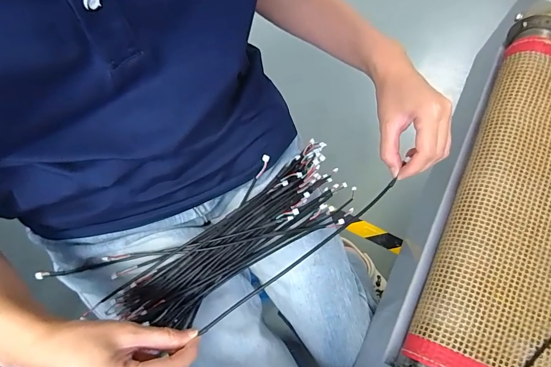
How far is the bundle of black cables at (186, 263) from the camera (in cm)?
40.4
